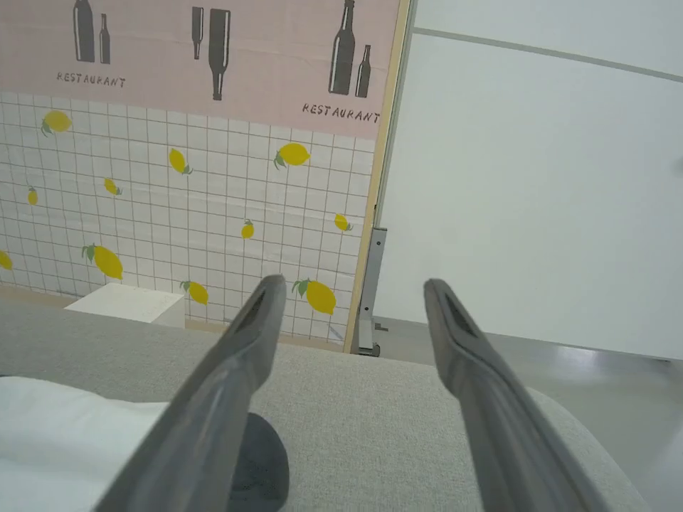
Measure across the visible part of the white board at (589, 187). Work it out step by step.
True size ≈ 84.4 cm
Edges: (565, 343), (609, 68)
Size in pixels = √((609 − 565)² + (343 − 68)²) = 278 px
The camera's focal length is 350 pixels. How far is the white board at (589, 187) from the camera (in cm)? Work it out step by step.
Depth = focal length × true size / size in pixels = 350 × 84.4 / 278 = 106.3 cm
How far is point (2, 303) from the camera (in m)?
0.45
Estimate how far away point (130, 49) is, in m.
0.80
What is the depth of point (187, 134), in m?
0.85
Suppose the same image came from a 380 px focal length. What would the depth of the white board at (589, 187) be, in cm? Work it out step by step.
Depth = focal length × true size / size in pixels = 380 × 84.4 / 278 = 115.4 cm
